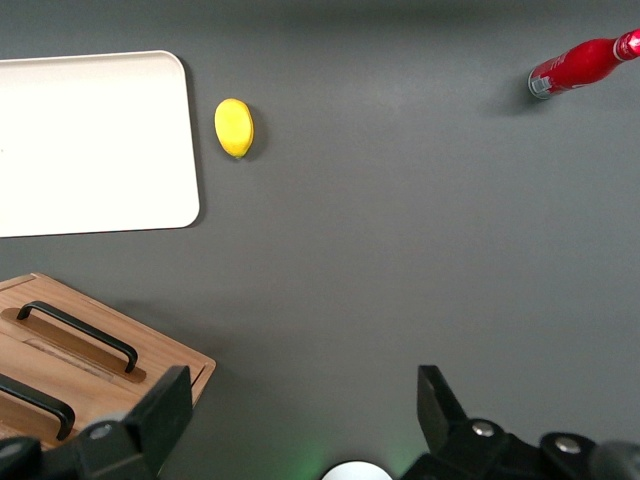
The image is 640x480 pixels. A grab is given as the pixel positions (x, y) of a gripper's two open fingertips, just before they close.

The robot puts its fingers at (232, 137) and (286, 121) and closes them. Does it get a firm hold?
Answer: No

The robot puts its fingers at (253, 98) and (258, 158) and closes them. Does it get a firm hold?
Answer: No

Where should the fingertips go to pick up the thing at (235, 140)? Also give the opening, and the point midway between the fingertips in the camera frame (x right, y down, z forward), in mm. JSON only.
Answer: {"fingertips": [[214, 133], [260, 124]], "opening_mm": 73, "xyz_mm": [-134, -172, 592]}

